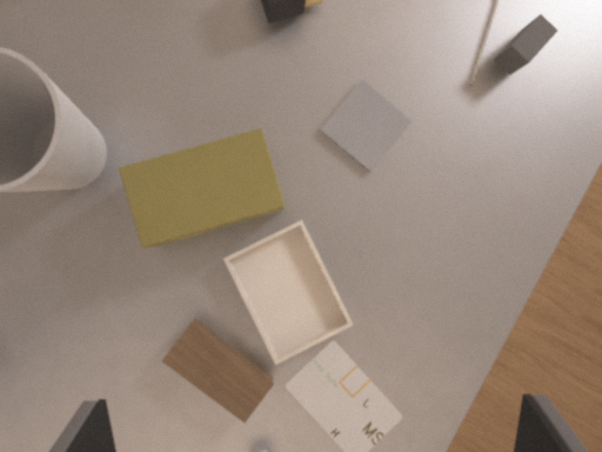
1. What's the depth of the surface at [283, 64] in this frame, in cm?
~36.4cm
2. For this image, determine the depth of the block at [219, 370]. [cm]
~33.8cm
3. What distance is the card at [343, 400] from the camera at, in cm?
~36.2cm
